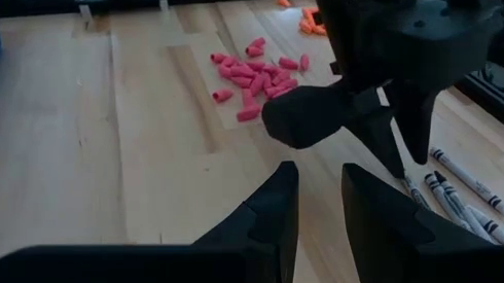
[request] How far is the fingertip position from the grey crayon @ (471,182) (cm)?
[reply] The grey crayon @ (471,182) is 23.7 cm away.
